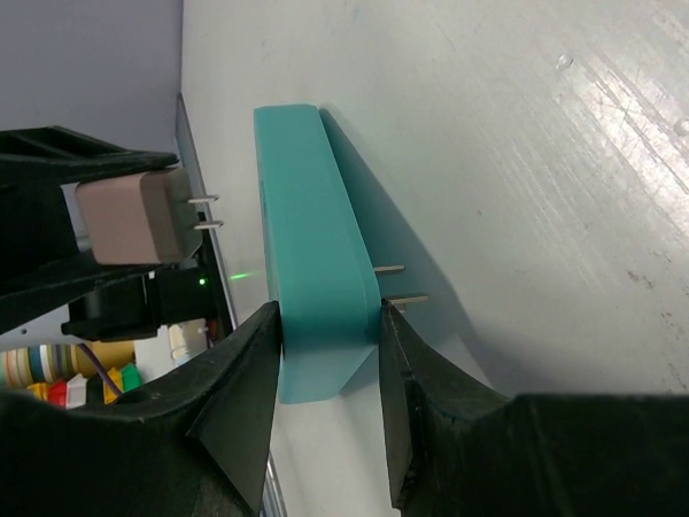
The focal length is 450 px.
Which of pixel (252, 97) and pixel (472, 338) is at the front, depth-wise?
pixel (472, 338)
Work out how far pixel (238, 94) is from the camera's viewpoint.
about 36.2 cm
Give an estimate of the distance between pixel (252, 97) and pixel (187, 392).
about 28.9 cm
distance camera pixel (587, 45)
about 9.5 cm
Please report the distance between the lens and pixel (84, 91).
about 59.2 cm
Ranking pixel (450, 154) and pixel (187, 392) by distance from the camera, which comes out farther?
pixel (450, 154)
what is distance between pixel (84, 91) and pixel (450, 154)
about 61.8 cm
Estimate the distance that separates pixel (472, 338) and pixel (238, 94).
about 29.8 cm
